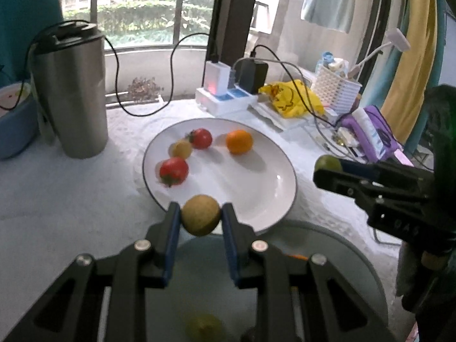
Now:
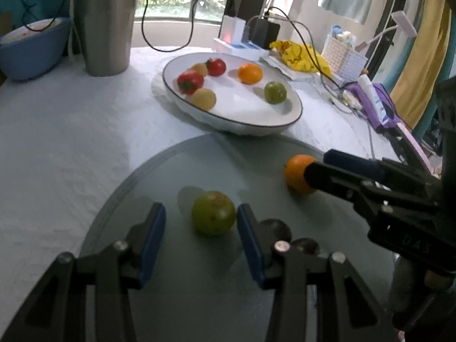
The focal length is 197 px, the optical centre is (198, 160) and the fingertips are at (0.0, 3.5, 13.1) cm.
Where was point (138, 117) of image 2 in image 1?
[123, 220]
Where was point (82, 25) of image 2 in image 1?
[49, 108]
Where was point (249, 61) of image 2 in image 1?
[237, 124]
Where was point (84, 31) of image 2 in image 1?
[52, 115]
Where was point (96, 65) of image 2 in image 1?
[72, 148]
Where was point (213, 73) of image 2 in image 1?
[199, 147]
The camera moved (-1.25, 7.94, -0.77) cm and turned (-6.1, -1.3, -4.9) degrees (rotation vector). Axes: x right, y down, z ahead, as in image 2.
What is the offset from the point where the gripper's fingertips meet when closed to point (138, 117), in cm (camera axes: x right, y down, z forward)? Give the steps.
In image 1: (123, 220)
Lens distortion: too large to triangulate
Estimated depth ~ 19.3 cm
Right of the camera ~ -6.3 cm
Down from the camera ~ -4.4 cm
Offset = (right, down, depth) - fingertips = (-6.3, -4.4, 19.3) - (0.0, 3.5, 13.1) = (-6.3, -7.9, 6.2) cm
Between the fingers? no
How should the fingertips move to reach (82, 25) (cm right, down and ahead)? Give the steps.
In image 1: (49, 108)
Lens distortion: too large to triangulate
Estimated depth ~ 17.2 cm
Right of the camera ~ -14.7 cm
Down from the camera ~ -17.2 cm
Offset = (right, down, depth) - fingertips = (-14.7, -17.2, 17.2) - (0.0, 3.5, 13.1) = (-14.7, -20.7, 4.1) cm
Between the fingers? no
